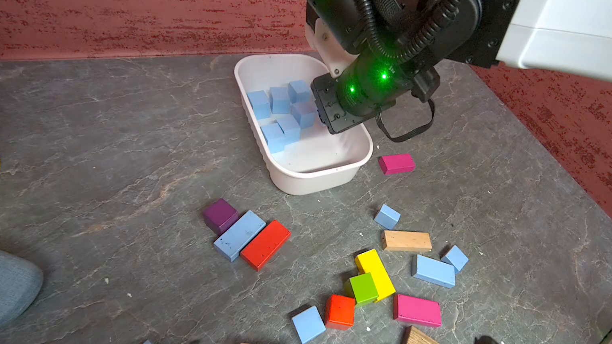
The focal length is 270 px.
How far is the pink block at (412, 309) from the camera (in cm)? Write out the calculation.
Actual span ≈ 6.6 cm
Endpoints: (393, 306), (441, 315)
Span in pixels = √((441 - 393)² + (315 - 306)²) = 49 px
Depth = focal length · actual span / span in pixels = 270 · 6.6 / 49 = 36.4 cm
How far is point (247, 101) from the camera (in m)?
0.390
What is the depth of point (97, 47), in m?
0.455
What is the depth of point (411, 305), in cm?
35.1
